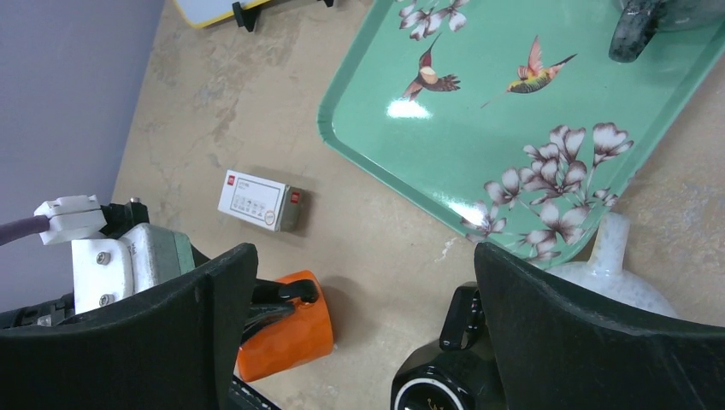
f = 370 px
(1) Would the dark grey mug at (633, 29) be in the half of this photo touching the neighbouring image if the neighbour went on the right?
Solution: yes
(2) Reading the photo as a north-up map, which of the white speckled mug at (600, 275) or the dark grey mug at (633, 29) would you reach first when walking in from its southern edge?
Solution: the white speckled mug
